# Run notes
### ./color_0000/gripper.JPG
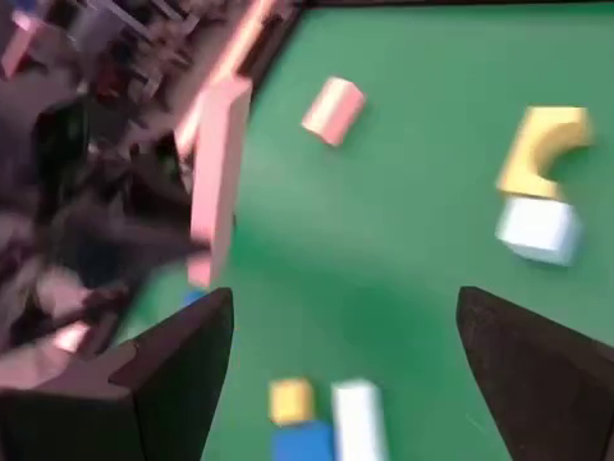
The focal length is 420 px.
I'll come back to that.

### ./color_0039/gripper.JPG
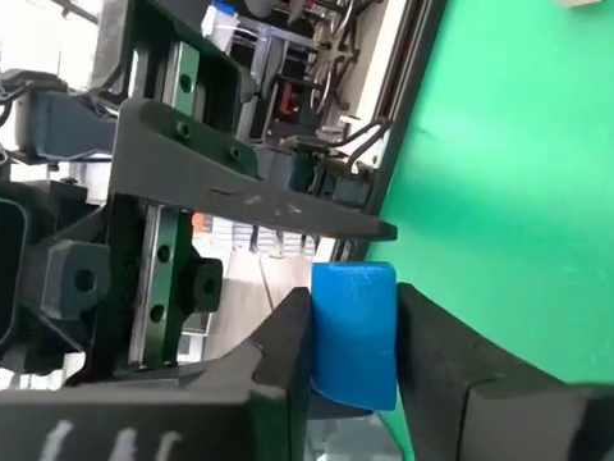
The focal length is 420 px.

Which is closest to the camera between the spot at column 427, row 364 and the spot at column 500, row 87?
The spot at column 427, row 364.
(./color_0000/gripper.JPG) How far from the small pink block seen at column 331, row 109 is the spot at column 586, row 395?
Around 38.3 centimeters.
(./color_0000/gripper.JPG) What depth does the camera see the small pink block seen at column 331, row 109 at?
Around 41.6 centimeters.
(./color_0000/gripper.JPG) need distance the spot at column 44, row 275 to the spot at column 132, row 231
Around 5.3 centimeters.
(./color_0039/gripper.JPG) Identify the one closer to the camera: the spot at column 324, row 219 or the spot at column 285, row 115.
The spot at column 324, row 219.
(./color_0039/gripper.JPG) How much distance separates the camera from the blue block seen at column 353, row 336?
Around 9.1 centimeters.
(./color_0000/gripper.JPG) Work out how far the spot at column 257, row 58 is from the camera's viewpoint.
Around 59.7 centimeters.
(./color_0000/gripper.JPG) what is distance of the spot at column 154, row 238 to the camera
Around 23.1 centimeters.
